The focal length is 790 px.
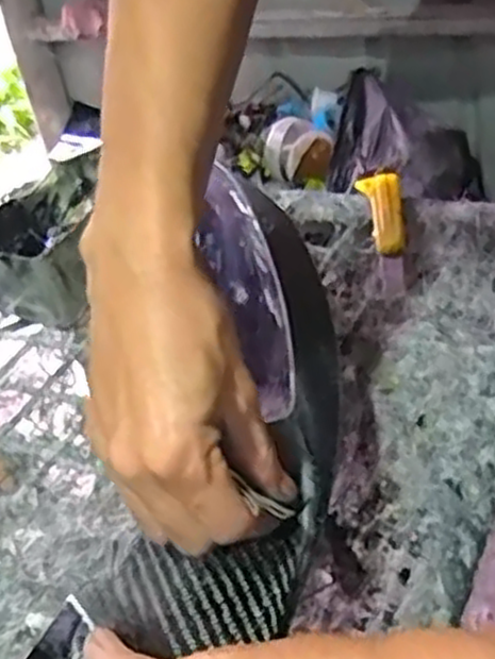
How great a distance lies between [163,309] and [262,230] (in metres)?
0.258

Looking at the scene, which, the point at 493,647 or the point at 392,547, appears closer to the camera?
the point at 493,647

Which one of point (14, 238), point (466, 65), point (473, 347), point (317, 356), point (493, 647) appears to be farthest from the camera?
point (466, 65)

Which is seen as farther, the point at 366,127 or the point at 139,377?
the point at 366,127

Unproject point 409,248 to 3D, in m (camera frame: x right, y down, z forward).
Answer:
(0.137, -0.069, 0.663)

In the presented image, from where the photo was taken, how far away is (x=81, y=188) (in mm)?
810

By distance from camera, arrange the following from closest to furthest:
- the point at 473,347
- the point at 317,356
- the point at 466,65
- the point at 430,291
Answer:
the point at 317,356
the point at 473,347
the point at 430,291
the point at 466,65

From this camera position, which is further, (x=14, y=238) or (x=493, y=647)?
(x=14, y=238)

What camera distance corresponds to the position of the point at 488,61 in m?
1.796

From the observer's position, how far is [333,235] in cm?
71.2

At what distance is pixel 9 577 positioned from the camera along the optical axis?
48.8 cm

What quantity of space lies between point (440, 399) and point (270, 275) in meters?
0.140

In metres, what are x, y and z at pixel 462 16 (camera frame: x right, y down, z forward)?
(0.484, -0.706, 1.752)

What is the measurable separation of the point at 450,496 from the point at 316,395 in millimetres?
106

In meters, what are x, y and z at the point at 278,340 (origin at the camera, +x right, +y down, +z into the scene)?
(0.017, 0.006, 0.443)

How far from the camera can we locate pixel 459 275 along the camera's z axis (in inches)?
24.25

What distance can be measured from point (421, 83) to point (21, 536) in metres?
1.694

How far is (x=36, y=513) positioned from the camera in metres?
0.534

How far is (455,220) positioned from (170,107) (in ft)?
1.270

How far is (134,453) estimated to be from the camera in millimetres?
311

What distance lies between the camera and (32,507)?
1.772ft

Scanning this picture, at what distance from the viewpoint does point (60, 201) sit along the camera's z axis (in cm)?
80.1

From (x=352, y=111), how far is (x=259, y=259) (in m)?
1.443
